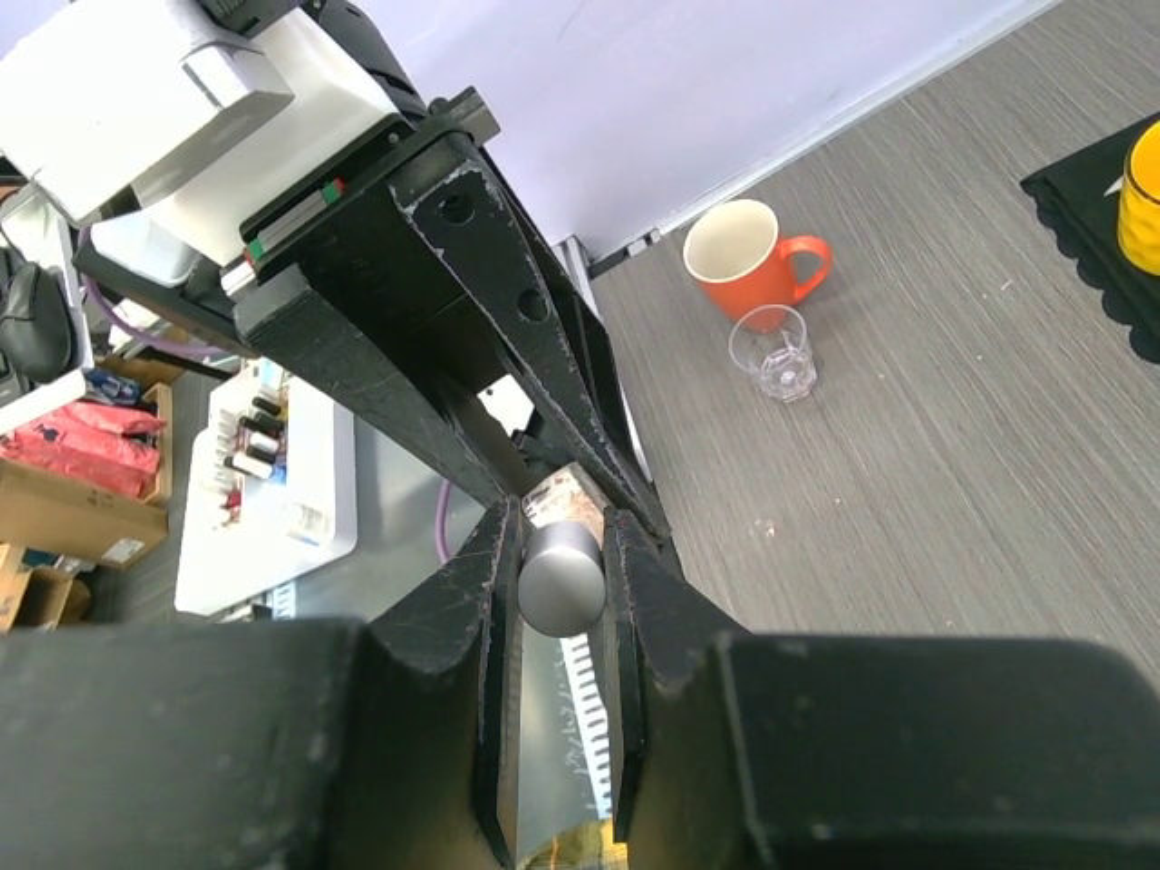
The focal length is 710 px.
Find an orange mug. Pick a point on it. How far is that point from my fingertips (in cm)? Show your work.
Where the fingertips would meet: at (569, 520), depth ~ 14.9 cm
Orange mug: at (738, 254), depth ~ 62.2 cm
Ahead = object depth - fingertip depth = 62.2 - 14.9 = 47.3 cm
Right of the fingertips ~ 14.0 cm
Down from the fingertips ~ -17.6 cm
Distance = sqrt(ahead**2 + right**2 + down**2) = sqrt(47.3**2 + 14.0**2 + (-17.6)**2) = 52.4 cm
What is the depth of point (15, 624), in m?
2.22
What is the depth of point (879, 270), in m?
0.62
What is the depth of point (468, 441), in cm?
19.7
